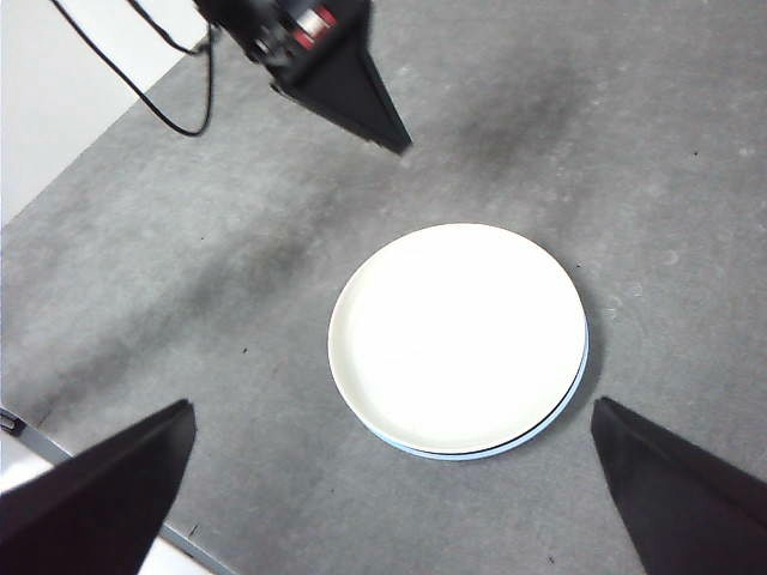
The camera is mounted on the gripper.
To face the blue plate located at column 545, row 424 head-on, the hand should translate 107 millimeters to the right and 158 millimeters down.
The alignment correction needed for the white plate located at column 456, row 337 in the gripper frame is 52 millimeters to the right and 132 millimeters down.
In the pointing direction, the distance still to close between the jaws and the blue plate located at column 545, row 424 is 217 millimeters.
